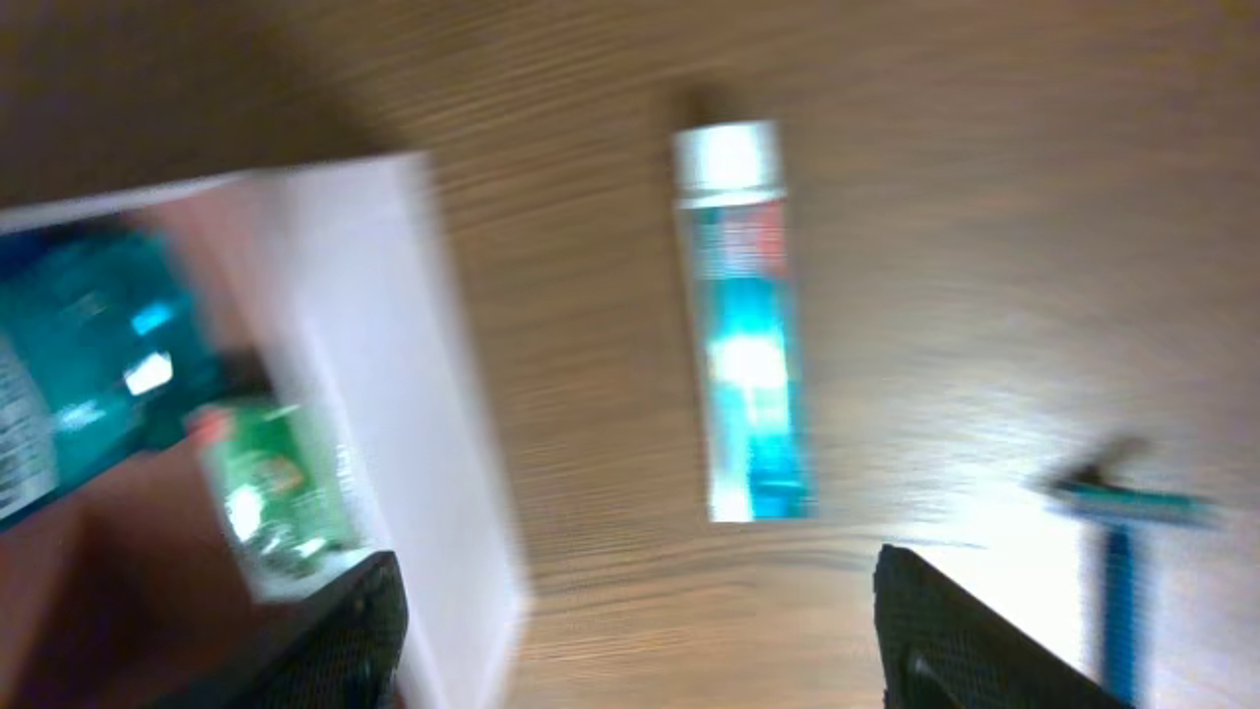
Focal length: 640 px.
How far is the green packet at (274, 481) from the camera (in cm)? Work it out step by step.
Real span ≈ 7.5 cm
Edge pixels: (245, 400), (308, 576)
Span in the image = √((308 − 245)² + (576 − 400)²) = 187 px
Depth = focal length × real span / span in the image = 640 × 7.5 / 187 = 25.7 cm
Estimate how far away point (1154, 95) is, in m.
0.190
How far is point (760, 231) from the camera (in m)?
0.194
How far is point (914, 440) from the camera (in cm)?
23.6
